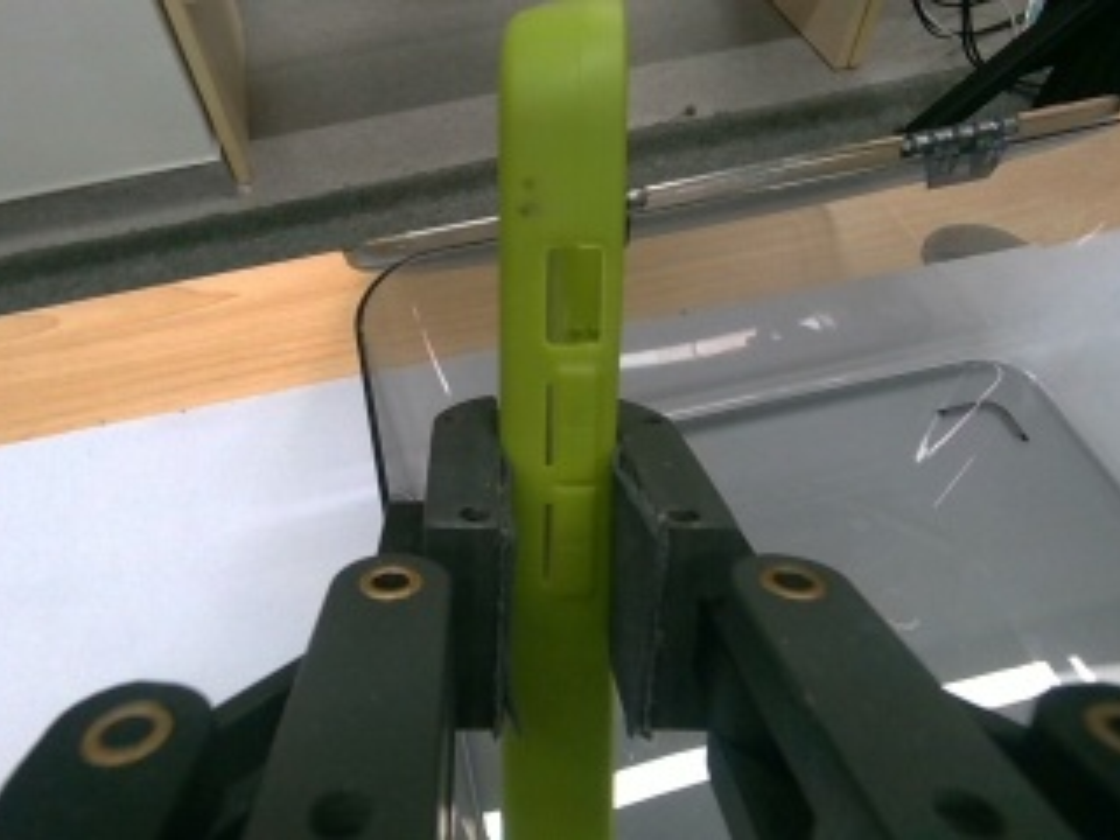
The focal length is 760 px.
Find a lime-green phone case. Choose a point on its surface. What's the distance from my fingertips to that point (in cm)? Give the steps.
Where the fingertips would meet: pixel (540, 463), depth ≈ 11.2 cm
Lime-green phone case: pixel (565, 435), depth ≈ 9.1 cm
Forward = object depth - fingertip depth = 9.1 - 11.2 = -2.1 cm
Right of the fingertips ≈ 0.1 cm
Down from the fingertips ≈ -0.5 cm
Distance = √(forward² + right² + down²) = √((-2.1)² + 0.1² + (-0.5)²) = 2.2 cm
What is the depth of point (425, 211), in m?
1.353
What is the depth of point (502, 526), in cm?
7.9
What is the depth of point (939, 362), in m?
0.277
